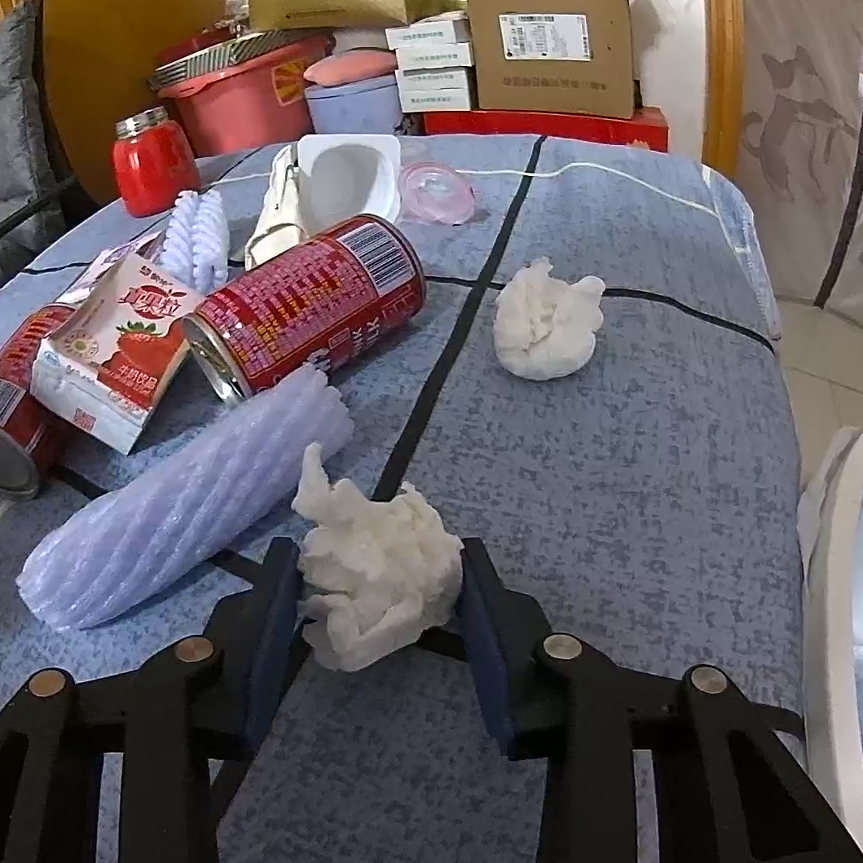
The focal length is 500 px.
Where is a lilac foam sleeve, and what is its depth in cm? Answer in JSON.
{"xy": [189, 526], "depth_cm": 13.2}
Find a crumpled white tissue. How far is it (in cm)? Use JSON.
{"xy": [376, 574], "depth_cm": 10.2}
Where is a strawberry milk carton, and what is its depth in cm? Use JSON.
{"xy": [116, 354], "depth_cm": 17.0}
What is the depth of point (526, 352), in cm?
16.6
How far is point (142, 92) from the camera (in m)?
0.695
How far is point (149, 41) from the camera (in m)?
0.656
